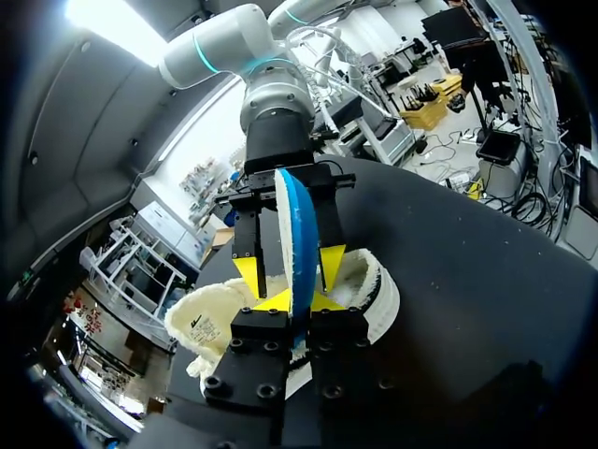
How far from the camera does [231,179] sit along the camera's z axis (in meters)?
4.156

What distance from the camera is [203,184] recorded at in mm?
4447

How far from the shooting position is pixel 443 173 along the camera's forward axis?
114.6 centimetres

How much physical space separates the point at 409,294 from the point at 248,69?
0.337 metres

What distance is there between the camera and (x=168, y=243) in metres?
3.313

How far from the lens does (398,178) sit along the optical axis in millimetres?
270

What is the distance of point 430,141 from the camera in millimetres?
1480

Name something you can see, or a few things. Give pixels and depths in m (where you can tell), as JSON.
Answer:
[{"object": "shoe", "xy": [369, 284]}, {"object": "insole", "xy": [300, 224], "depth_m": 0.072}]

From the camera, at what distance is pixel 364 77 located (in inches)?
55.26

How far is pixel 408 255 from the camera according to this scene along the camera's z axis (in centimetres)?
17.5

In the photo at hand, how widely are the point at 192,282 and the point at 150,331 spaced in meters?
1.287

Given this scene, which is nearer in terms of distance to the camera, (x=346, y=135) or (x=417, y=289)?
(x=417, y=289)

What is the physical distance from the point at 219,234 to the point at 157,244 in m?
2.714

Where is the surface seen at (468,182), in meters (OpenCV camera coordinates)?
(1.057, -0.230, 0.896)

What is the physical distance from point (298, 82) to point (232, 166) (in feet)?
15.362

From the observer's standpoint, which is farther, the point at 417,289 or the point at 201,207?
the point at 201,207

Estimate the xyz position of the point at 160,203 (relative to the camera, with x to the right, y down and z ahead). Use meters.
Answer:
(-3.343, -0.378, 3.831)

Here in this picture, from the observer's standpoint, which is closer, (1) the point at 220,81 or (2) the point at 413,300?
(2) the point at 413,300
